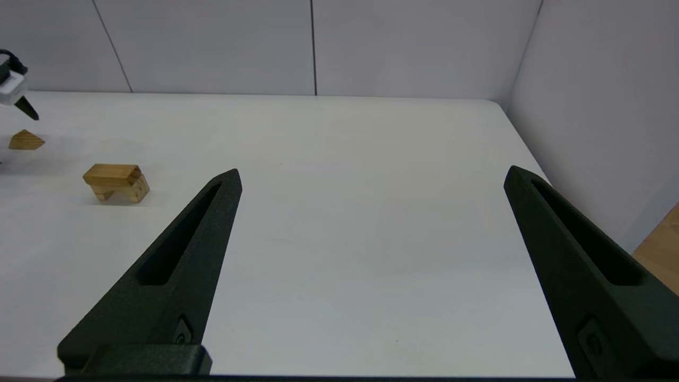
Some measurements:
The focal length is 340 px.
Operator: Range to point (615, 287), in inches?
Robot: approx. 2.9 in
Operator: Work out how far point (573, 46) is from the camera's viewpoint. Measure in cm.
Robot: approx. 45.9 cm
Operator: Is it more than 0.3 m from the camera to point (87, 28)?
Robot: yes
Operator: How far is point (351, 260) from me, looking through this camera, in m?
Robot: approx. 0.360 m
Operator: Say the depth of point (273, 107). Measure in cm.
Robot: approx. 64.5 cm
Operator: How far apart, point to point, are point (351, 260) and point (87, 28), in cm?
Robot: approx. 64.6 cm
